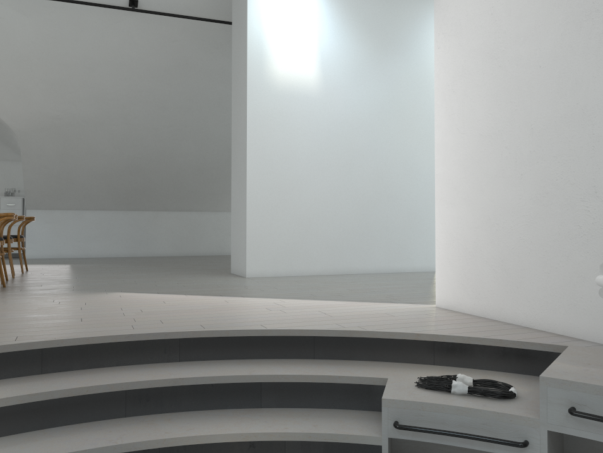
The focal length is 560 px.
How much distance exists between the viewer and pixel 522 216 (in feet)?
11.3

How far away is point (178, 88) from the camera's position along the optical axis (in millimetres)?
8818

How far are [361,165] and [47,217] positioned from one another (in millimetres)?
6457

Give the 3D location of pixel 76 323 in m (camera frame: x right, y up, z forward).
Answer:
(-1.39, -0.60, 3.46)

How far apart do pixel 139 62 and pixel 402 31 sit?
12.7 ft

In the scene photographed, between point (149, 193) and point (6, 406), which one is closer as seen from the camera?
point (6, 406)

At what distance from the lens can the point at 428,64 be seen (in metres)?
7.58

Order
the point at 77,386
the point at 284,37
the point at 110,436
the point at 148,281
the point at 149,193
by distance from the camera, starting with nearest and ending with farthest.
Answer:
1. the point at 110,436
2. the point at 77,386
3. the point at 148,281
4. the point at 284,37
5. the point at 149,193

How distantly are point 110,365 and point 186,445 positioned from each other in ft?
2.61

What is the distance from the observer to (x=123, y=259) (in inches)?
395

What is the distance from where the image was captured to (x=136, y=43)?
26.3ft

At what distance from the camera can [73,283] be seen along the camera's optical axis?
5.91m

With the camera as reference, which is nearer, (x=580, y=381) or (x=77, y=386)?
(x=580, y=381)

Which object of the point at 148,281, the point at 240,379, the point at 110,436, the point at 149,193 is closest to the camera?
the point at 110,436

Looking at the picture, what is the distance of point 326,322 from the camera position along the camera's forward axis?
11.6 feet

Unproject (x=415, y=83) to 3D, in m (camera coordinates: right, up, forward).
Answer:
(1.53, 1.92, 7.50)

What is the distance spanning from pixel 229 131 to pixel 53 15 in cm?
340

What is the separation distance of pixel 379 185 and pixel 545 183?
4059mm

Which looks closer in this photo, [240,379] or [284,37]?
[240,379]

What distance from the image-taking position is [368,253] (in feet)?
23.7

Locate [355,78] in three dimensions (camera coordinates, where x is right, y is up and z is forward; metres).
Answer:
(0.69, 1.90, 7.16)

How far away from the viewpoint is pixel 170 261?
953 centimetres

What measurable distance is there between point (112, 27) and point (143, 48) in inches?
21.5
